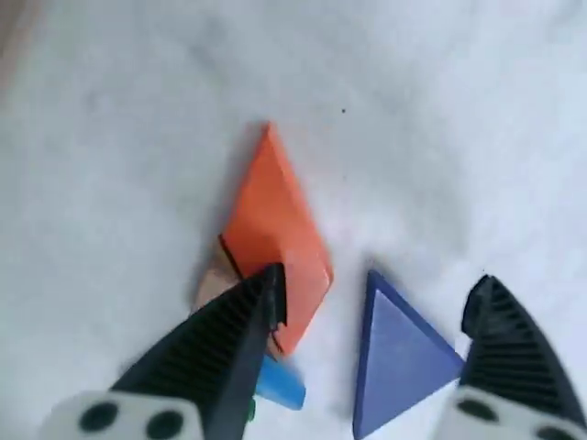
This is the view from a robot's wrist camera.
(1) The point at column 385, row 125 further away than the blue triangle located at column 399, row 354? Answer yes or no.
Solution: no
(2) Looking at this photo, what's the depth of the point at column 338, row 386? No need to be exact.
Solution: 14 centimeters
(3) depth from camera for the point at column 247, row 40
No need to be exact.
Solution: 10 centimeters
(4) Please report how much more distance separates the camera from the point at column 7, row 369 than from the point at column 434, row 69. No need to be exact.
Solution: 4 centimeters
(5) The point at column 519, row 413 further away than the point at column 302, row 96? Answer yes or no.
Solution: no
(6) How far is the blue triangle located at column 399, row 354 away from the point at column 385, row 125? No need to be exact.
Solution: 7 centimeters
